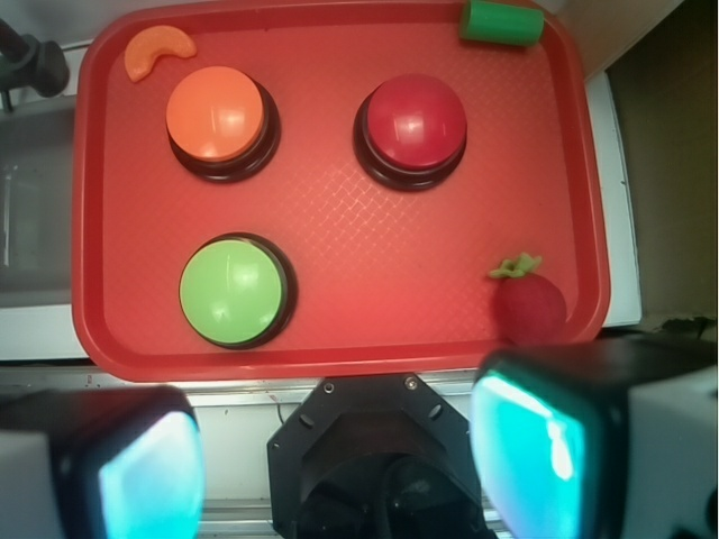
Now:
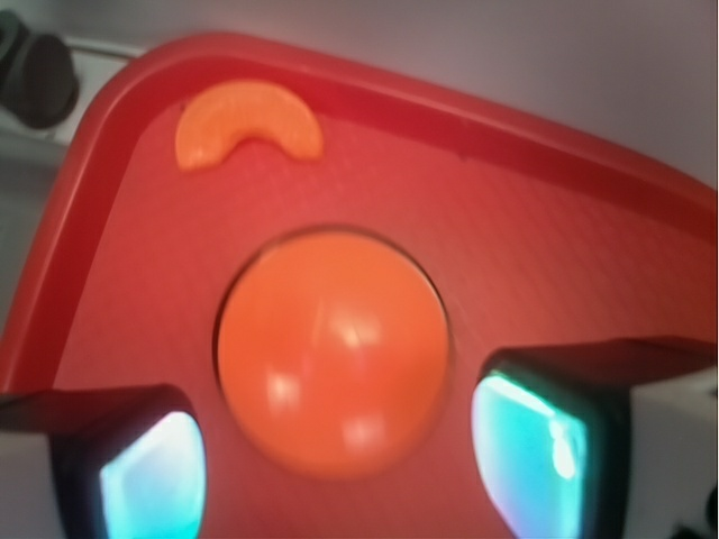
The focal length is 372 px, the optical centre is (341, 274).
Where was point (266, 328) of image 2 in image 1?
[186, 113]
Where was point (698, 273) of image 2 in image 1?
[415, 42]
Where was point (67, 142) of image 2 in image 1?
[74, 92]
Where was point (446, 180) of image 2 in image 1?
[261, 42]
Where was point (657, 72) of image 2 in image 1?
out of view
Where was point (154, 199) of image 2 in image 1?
[125, 100]
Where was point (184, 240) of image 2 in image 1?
[145, 112]
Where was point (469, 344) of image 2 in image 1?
[294, 112]
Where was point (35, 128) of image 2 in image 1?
[51, 96]
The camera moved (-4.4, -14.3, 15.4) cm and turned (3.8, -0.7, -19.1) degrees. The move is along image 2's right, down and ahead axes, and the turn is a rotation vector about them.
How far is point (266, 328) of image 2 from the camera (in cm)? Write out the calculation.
Same point in image 1: (186, 113)
Lens distortion: small
With the camera's turn undone = (186, 113) rotated by (-3.8, 0.7, 19.1) degrees = (251, 102)
Shift in y = 102 - 328 = -226 px
Pixels from centre = 102 - 274 = -172 px
Depth = (focal length * move down - pixels from centre * move ahead) / shift = (372 * (-14.3) - (-172) * 15.4) / (-226) = (-5319.6 - (-2648.8)) / (-226) = -2670.8 / (-226) = 11.8 cm
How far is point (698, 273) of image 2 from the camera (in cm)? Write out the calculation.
Same point in image 1: (415, 42)
Lens distortion: too large to triangulate
Depth ~ 15.7 cm
